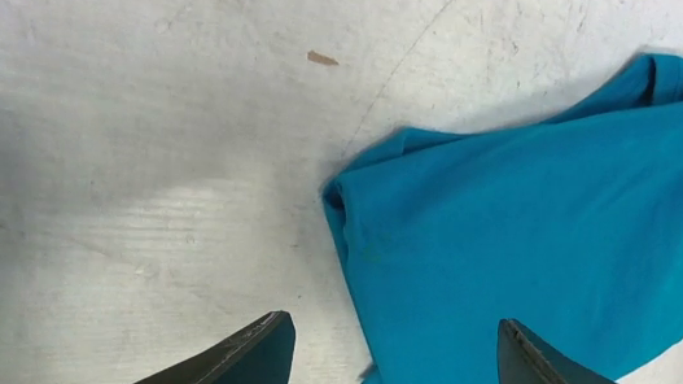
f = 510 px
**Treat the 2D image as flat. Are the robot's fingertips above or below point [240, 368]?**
above

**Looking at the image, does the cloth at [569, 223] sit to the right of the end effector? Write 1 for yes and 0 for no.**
1

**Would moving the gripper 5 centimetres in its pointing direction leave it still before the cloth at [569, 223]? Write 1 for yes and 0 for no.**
1

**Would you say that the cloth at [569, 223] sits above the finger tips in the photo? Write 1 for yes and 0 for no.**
1

